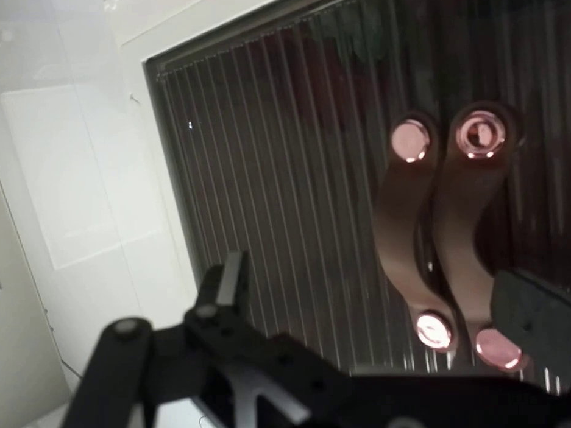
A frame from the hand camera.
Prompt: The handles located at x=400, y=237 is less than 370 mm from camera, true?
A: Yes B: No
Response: A

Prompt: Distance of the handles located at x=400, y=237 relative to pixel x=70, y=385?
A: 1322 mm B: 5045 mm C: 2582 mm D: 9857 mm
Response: C

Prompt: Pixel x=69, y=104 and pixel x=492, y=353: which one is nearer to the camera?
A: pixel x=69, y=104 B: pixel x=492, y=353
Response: B

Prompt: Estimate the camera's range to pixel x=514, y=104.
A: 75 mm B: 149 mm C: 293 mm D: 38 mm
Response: B

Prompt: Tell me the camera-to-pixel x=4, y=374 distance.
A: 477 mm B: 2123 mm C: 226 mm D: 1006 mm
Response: B

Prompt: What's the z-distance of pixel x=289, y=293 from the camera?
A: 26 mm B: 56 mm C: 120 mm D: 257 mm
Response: D

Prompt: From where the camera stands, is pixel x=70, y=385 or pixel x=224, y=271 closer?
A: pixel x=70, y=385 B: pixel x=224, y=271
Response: B

